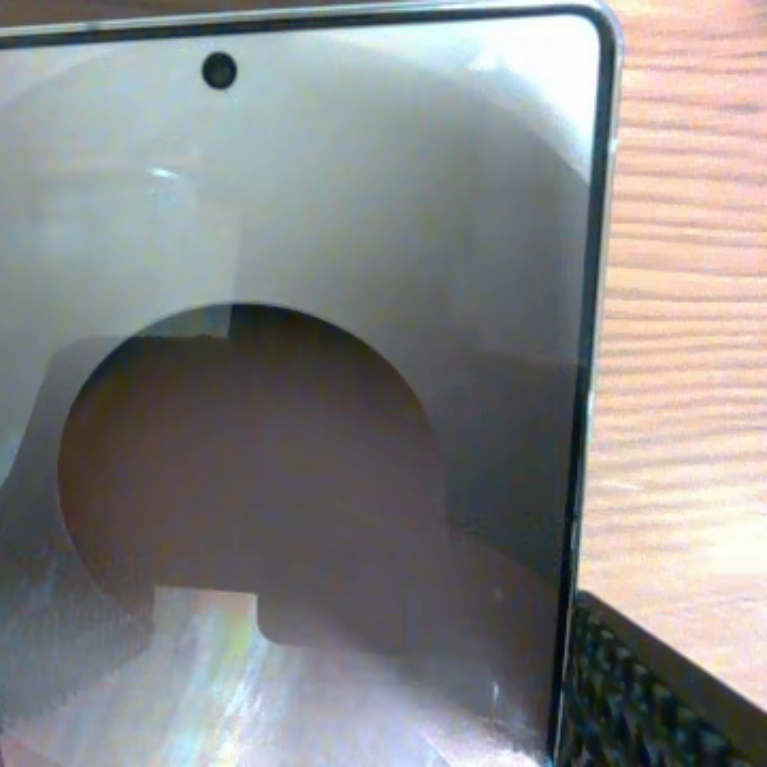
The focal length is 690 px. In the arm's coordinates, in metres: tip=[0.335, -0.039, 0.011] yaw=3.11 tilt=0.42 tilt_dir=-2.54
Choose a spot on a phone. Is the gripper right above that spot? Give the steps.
Phone: at (241, 216)
Where the gripper would land: (278, 628)
Gap right in the picture ~ -0.009 m
Gap up in the picture ~ 0.055 m
Picture right, in the arm's axes = (cos(yaw), sin(yaw)) = (cos(3.11), sin(3.11)) = (-1.000, 0.032)
Picture up, in the arm's axes = (-sin(yaw), cos(yaw)) = (-0.032, -1.000)
Move = gap right * picture right + gap up * picture up = -0.009 * (-1.000, 0.032) + 0.055 * (-0.032, -1.000) = (0.007, -0.055) m
Goal = tip + move = (0.335, -0.039) + (0.007, -0.055) = (0.342, -0.094) m
Distance to move = sqrt(0.007**2 + (-0.055)**2) = 0.055 m
Lined up (within 0.02 m)? 0.055 >= 0.02, so no
